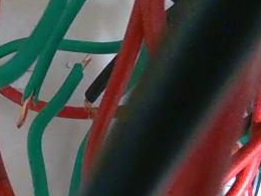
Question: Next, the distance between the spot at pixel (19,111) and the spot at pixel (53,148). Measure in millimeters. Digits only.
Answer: 14

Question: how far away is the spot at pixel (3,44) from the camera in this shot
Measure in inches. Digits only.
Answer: 4.4

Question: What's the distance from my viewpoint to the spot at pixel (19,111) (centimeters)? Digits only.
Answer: 10.7

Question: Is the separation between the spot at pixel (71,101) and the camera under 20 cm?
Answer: yes

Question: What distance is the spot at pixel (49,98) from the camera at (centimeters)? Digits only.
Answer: 11.1

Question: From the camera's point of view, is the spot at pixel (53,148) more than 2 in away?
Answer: yes

